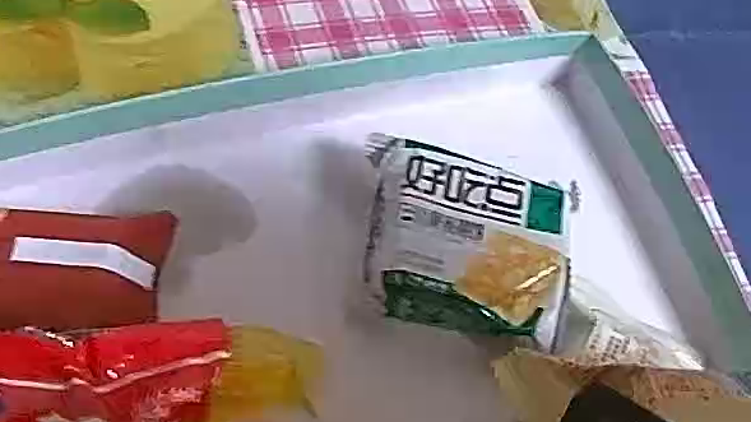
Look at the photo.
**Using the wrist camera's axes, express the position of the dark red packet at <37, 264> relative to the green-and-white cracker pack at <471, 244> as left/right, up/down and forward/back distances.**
Left by 5.2 inches, down by 0.2 inches, back by 0.6 inches.

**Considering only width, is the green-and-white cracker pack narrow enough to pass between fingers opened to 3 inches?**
Yes.

